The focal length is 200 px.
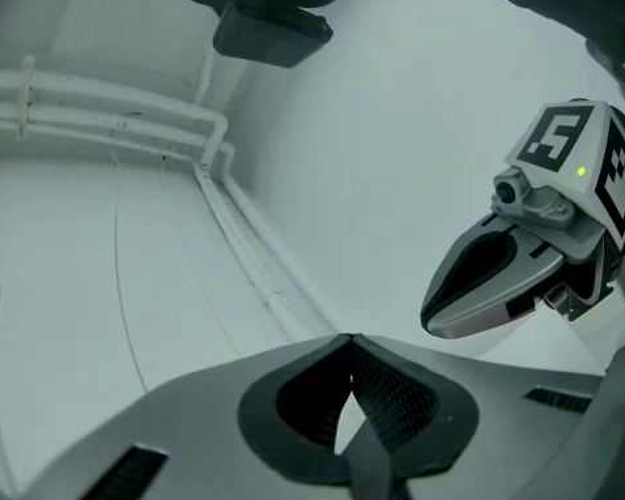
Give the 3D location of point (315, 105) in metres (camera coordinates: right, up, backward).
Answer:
(-0.011, 0.935, -1.101)

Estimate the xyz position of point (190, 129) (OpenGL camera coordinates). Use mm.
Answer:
(-921, 843, -1224)

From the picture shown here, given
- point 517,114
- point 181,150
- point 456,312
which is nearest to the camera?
point 456,312

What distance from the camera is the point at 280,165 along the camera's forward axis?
1330 millimetres

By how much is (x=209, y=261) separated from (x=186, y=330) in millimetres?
341

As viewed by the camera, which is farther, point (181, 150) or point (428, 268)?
point (181, 150)

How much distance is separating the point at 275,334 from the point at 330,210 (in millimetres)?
687

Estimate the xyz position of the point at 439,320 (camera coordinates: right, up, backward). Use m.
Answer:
(0.083, -0.049, -0.111)

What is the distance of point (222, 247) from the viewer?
960 mm

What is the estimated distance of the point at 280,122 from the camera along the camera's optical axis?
131.3 cm

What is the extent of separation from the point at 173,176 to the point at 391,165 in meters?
1.352

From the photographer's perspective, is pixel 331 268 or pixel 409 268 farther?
pixel 331 268

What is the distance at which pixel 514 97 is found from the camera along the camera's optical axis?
1.402 ft

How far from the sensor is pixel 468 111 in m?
0.575

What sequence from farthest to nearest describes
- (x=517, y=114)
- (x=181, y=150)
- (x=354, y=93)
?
(x=181, y=150)
(x=354, y=93)
(x=517, y=114)

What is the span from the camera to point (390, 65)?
2.519 feet

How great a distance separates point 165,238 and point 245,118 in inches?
55.02

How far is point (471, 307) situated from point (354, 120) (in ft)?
3.718

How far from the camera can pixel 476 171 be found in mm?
600

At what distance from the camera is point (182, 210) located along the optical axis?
0.998 m

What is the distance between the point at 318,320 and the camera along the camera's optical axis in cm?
89.0

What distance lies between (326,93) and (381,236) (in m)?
0.982

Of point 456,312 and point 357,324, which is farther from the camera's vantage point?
point 357,324
